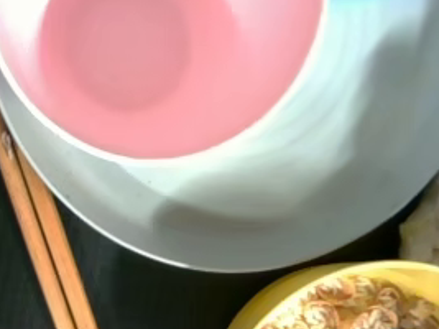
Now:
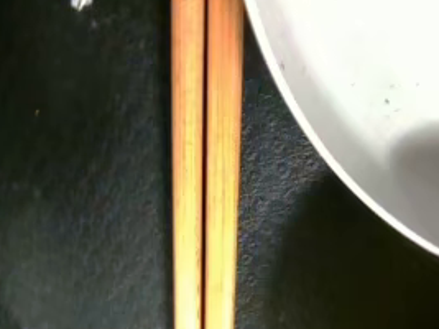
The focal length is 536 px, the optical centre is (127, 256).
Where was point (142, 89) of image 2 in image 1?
[2, 227]
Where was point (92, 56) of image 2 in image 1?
out of view
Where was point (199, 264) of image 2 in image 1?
[70, 317]
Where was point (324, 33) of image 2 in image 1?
[88, 172]
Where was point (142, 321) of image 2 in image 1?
out of view
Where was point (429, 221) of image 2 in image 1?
[178, 251]
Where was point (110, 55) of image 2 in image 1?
out of view
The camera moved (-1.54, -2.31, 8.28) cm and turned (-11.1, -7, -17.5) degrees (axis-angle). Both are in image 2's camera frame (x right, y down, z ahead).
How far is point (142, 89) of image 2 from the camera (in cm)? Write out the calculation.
Match in image 1: (2, 227)
Lens distortion: small
Without the rotation = (2, 227) rotated by (11.1, 7, 17.5) degrees = (96, 96)
Disparity in x = 96 - 142 = -46 px
Pixels from centre = 96 - 127 = -31 px
Depth = (focal length * move right - pixels from centre * move ahead) / disparity = (536 * (-1.54) - (-31) * 8.28) / (-46) = (-825.44 - (-256.68)) / (-46) = -568.76 / (-46) = 12.4 cm
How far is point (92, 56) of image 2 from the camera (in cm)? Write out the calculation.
Match in image 1: out of view, so can't triangulate
Depth ~ 12.4 cm
